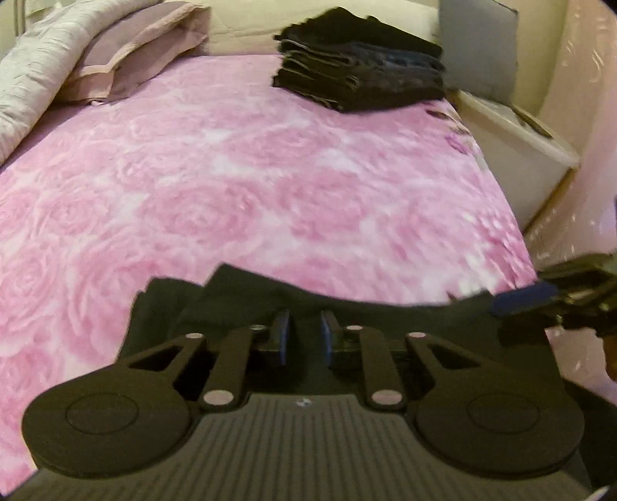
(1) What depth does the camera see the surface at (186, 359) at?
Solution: 7.2 centimetres
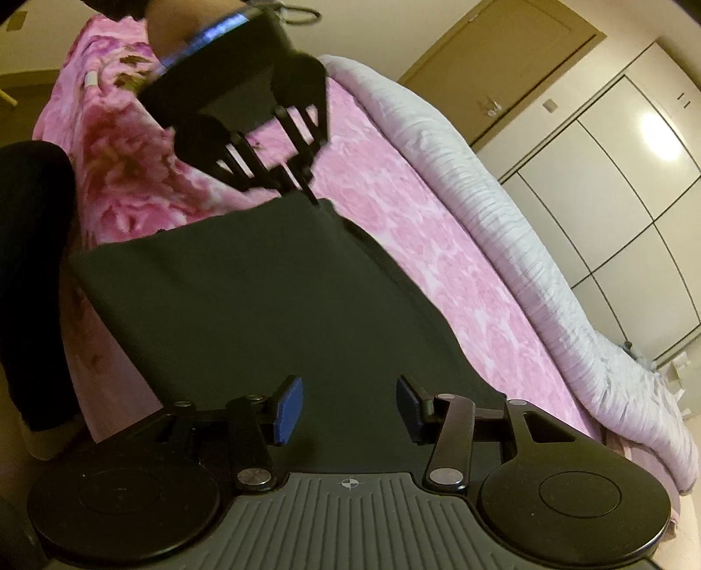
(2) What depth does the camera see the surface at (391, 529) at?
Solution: 4.2 centimetres
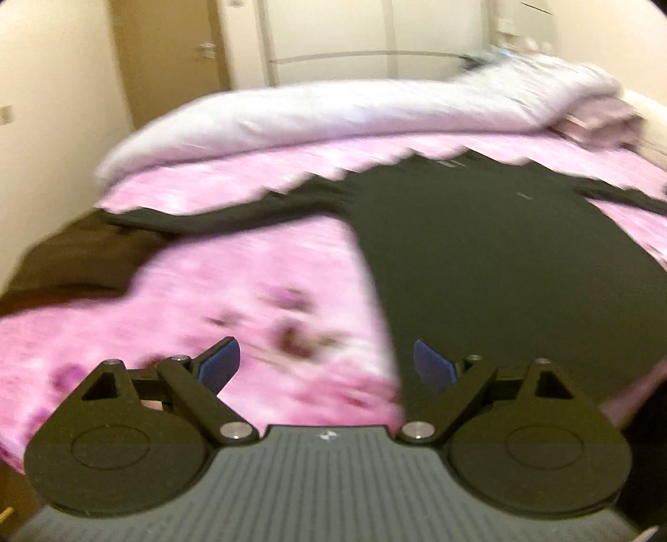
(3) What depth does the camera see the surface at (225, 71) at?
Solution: 160.3 centimetres
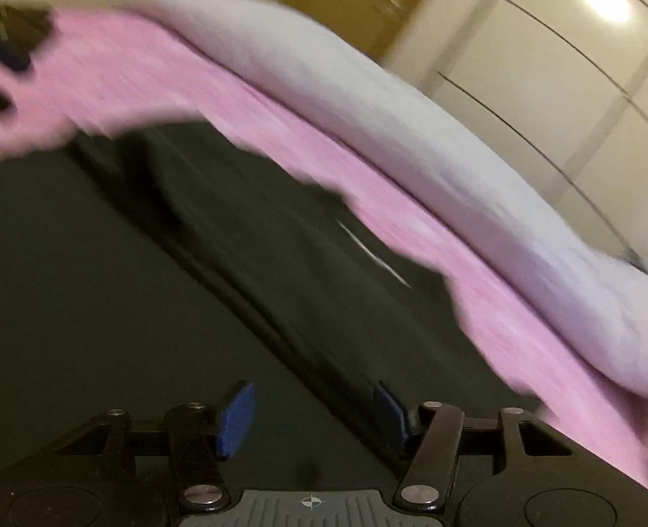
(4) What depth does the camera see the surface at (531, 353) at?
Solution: 41.4 centimetres
